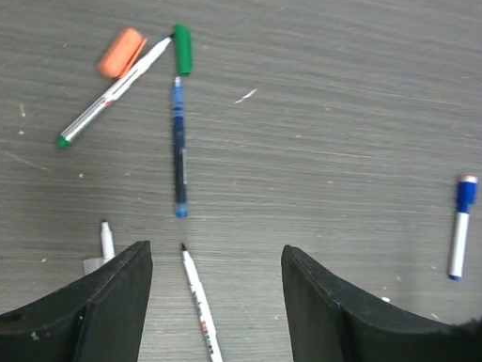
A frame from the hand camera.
Query: Moving the center of a region of interest from the small blue pen cap at pixel (468, 182) over to the slim white pen at pixel (207, 323), is the horizontal move to the left or right?
Result: Left.
Query: From the camera's view, to sweep the small blue pen cap at pixel (468, 182) away from the gripper, do you sweep to the left?
Result: No.
Query: Should I advise someone starting from the slim white pen at pixel (207, 323) to search to the left in the image for the orange cap at pixel (121, 55)?
Result: Yes.
